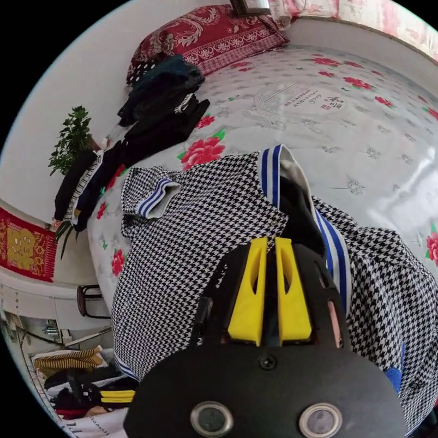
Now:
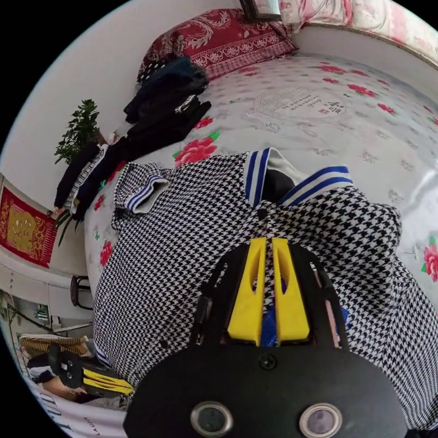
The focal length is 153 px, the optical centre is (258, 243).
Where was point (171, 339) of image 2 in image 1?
hidden
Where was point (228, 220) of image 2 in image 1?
[249, 219]
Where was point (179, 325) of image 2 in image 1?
hidden
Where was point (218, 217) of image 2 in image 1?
[238, 217]
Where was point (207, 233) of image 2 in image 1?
[228, 232]
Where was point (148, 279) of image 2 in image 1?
[168, 283]
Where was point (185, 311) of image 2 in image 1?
hidden
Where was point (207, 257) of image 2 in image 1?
hidden
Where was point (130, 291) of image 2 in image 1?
[149, 298]
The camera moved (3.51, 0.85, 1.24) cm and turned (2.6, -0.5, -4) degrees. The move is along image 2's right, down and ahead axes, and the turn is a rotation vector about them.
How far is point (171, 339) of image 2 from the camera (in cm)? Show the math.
Match in image 1: hidden, so can't triangulate
Depth ≈ 19.9 cm
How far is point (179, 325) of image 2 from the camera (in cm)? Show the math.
Match in image 1: hidden, so can't triangulate
Depth ≈ 20.5 cm
